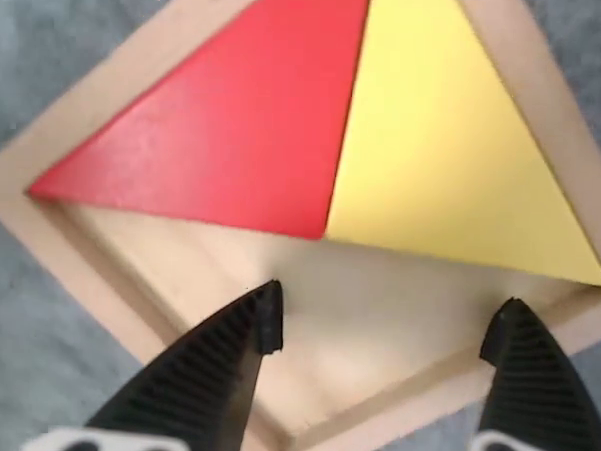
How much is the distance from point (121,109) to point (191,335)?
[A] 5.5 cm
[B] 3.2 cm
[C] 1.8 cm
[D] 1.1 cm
[A]
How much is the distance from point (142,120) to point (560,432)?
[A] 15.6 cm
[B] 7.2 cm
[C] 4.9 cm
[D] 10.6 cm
[D]
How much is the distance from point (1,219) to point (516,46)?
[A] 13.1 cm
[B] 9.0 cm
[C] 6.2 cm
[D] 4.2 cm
[A]
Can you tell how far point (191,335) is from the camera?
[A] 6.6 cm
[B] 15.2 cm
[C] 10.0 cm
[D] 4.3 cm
[C]
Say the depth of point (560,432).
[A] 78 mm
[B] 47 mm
[A]
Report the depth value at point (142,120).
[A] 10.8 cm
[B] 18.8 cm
[A]
